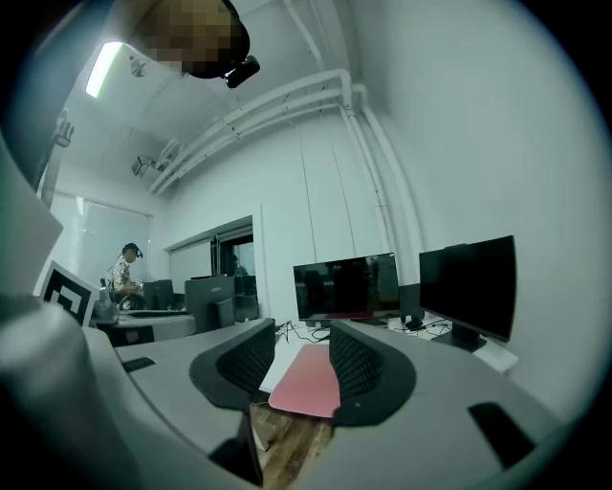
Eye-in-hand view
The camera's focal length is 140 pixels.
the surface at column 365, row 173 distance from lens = 100 centimeters
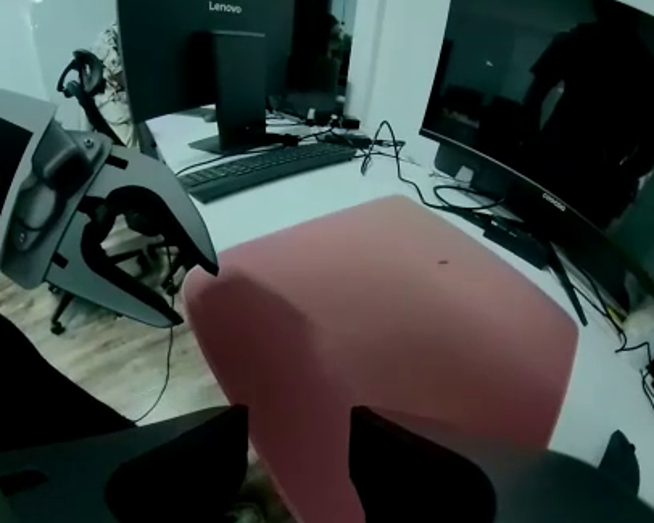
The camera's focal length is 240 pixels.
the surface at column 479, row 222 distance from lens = 44 centimeters
